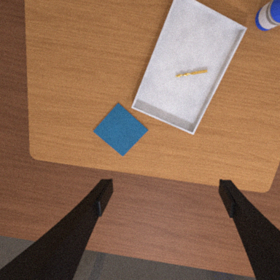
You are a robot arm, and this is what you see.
| offset from gripper axis to the tray seen at (184, 52) | 1.4 in to the right, then 5.4 in up. |
| offset from gripper axis to the bottle seen at (278, 13) | 7.1 in to the right, then 7.5 in up. |
| finger-to-tile seen at (120, 130) gap | 12.0 in. |
| the bottle seen at (278, 13) depth value | 12.7 in. |
